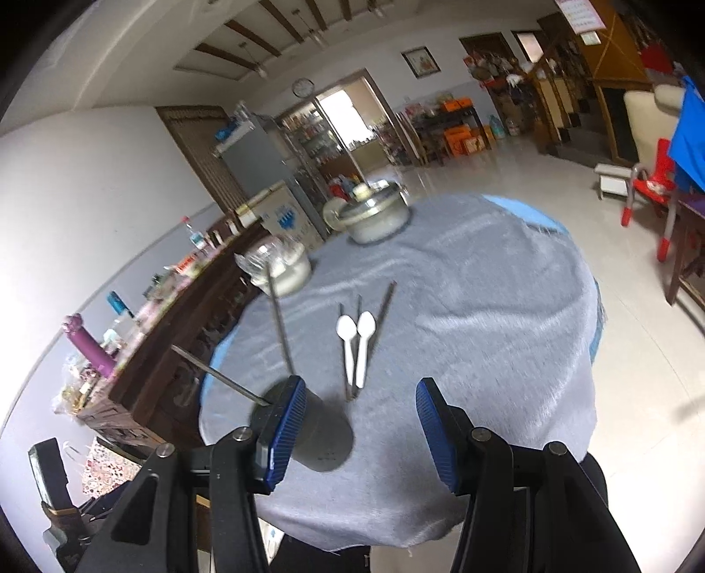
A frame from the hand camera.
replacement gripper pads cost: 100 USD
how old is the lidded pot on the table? can't tell from a photo
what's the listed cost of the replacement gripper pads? The replacement gripper pads are listed at 100 USD.
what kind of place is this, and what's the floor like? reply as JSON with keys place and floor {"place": "home interior", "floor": "pale, shiny tiles"}
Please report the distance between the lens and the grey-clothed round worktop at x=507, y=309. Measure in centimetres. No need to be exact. 32 centimeters
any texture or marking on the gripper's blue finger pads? Yes, the blue pads have fine ridges across them.
